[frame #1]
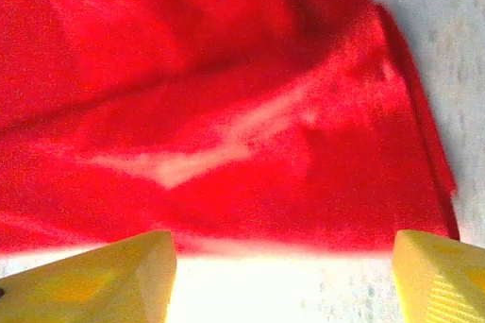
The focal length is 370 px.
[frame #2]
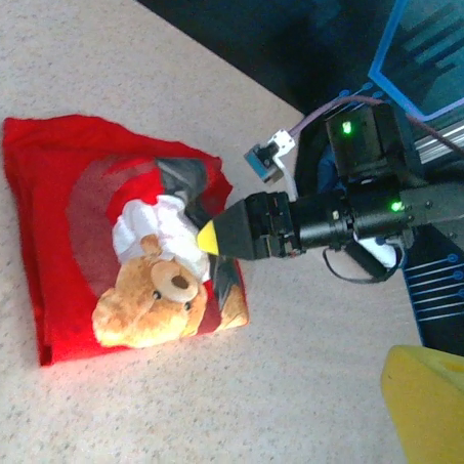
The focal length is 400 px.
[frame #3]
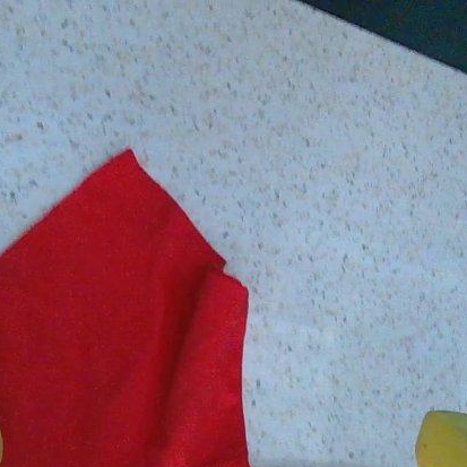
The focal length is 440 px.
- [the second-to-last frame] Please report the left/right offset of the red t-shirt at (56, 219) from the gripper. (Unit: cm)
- Left by 11.2cm.
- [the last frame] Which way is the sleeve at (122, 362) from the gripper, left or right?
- Left.
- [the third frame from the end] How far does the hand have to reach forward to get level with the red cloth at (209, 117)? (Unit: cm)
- ~10.6cm.
